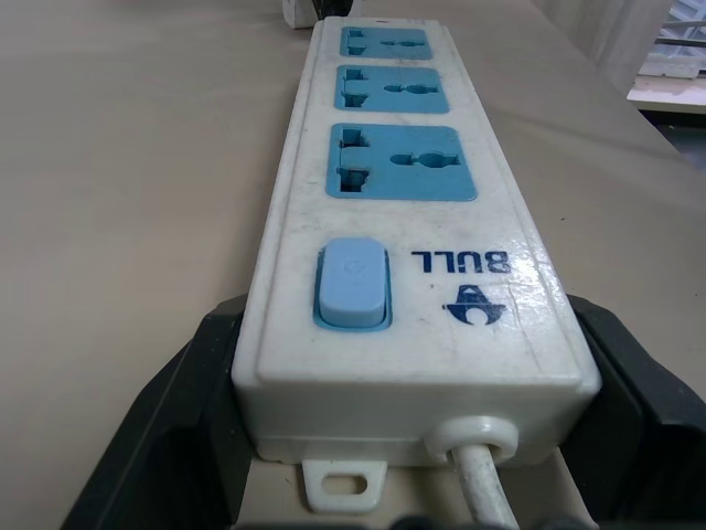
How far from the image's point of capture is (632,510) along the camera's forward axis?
66 millimetres

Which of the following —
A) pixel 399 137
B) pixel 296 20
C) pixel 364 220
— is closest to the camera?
pixel 364 220

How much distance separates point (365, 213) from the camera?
93 millimetres

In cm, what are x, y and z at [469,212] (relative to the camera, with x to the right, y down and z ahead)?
(2.5, -1.2, 9.4)

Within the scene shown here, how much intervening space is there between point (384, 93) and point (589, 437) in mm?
110

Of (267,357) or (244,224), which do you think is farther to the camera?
(244,224)

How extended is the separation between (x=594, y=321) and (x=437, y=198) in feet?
0.132

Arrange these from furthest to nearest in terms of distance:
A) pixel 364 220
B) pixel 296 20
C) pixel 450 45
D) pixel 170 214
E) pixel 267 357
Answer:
pixel 296 20 > pixel 450 45 > pixel 170 214 > pixel 364 220 > pixel 267 357

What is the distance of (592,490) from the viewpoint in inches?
2.77

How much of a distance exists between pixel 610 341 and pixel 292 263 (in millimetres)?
57

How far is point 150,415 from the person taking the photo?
6.1 centimetres

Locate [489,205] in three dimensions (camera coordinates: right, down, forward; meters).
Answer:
(0.030, -0.013, 0.096)

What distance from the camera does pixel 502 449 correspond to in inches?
2.87

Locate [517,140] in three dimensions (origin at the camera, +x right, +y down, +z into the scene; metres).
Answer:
(0.070, -0.053, 0.184)

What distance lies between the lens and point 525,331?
72 mm

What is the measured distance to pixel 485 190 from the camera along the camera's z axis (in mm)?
100

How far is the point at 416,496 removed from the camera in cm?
8.6

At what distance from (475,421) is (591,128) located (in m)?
0.173

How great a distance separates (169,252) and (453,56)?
12.6 cm

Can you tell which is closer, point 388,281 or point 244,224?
point 388,281

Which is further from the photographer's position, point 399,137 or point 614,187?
point 614,187

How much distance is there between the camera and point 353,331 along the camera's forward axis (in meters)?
0.072
